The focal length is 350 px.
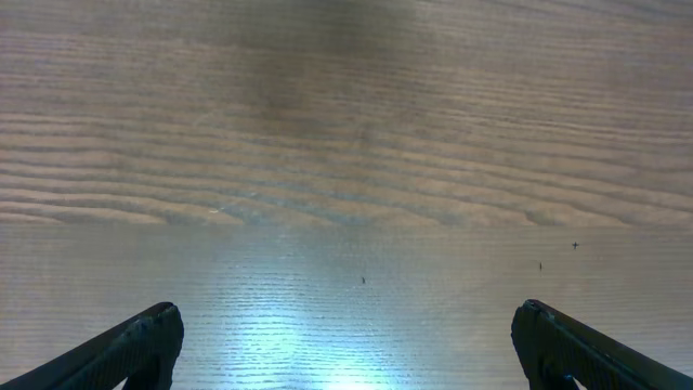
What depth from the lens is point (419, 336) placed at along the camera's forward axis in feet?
0.97

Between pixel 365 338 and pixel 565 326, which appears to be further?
pixel 365 338

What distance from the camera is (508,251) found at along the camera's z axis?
0.31 metres

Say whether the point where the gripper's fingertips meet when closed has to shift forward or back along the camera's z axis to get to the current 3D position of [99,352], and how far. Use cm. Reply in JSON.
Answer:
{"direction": "back", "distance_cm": 3.0}

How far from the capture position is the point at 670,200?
0.33m

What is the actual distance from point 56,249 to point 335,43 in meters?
0.27

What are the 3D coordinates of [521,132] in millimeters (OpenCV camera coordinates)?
(152, -55, 309)

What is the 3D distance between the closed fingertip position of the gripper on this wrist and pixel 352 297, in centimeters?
20.1

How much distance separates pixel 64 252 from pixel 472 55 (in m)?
0.36

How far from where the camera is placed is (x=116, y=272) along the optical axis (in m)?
0.27

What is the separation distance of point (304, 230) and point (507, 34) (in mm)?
246

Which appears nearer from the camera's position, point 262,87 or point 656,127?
point 262,87

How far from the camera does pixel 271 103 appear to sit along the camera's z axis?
283mm

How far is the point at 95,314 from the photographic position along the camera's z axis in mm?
265

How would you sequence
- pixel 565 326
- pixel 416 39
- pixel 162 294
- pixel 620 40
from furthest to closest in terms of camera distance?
1. pixel 620 40
2. pixel 416 39
3. pixel 162 294
4. pixel 565 326

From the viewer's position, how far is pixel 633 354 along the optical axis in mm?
64

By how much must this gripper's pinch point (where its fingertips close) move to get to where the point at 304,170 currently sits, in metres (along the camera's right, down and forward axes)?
(-0.035, -0.054, 0.190)

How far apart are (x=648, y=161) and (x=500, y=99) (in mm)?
156

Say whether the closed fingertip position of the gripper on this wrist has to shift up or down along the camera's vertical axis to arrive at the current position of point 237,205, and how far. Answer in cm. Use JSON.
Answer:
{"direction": "up", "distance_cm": 2.6}

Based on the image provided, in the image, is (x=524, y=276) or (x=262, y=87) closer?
(x=262, y=87)

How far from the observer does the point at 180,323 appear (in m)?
0.09

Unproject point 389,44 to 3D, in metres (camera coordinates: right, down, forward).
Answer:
(0.034, -0.126, 0.295)

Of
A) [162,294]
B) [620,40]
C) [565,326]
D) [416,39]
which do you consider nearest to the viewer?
[565,326]

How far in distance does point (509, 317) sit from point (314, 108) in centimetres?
24.6

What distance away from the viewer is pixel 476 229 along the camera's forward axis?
30.3 cm

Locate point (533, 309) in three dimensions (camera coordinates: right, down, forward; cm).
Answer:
(4.6, 2.9, 8.7)

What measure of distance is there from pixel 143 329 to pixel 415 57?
283 millimetres
